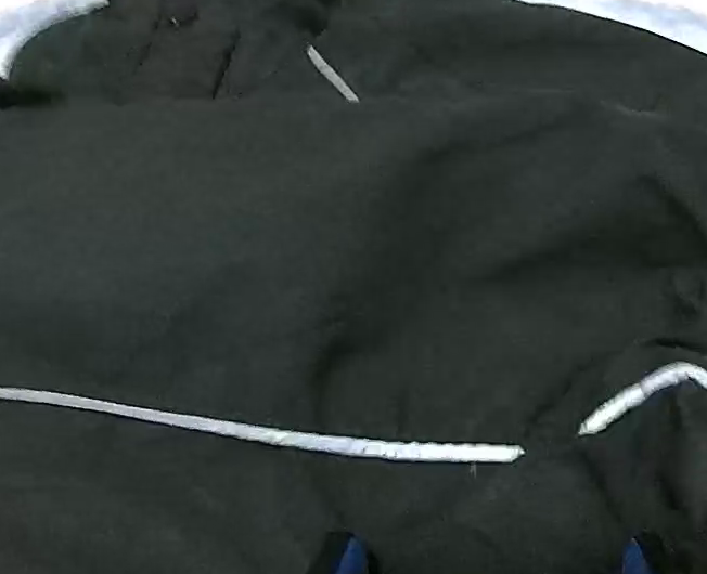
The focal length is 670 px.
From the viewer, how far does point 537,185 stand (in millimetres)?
139

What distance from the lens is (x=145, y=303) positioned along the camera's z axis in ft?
0.51

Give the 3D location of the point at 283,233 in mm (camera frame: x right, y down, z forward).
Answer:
(-16, -12, 148)

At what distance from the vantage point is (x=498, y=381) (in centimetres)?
12.9

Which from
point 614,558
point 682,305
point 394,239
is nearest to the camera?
point 614,558

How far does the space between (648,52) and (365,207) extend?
14.3 cm

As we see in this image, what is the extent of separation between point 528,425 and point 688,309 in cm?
4.0

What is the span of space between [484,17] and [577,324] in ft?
0.52

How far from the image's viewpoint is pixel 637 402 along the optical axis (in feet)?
0.37

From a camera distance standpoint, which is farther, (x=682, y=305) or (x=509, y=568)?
(x=682, y=305)

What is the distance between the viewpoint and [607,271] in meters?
0.13

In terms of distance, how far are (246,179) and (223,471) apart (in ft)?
0.23

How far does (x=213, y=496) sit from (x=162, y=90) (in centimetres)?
18.8

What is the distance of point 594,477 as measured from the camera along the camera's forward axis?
10.8 centimetres

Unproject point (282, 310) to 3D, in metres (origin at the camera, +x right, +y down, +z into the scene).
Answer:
(-0.015, 0.005, 0.143)

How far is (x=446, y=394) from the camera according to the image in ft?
0.43

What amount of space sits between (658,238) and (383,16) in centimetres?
16.7

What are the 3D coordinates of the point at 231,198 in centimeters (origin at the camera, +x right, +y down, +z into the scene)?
(-3.0, -2.2, 16.0)

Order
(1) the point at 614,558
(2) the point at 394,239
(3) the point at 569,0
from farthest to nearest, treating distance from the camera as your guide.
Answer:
1. (3) the point at 569,0
2. (2) the point at 394,239
3. (1) the point at 614,558

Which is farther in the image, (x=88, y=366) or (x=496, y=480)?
(x=88, y=366)

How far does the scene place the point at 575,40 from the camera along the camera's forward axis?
22.5 cm

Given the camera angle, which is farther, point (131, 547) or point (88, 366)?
point (88, 366)

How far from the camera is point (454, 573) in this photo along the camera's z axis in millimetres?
105
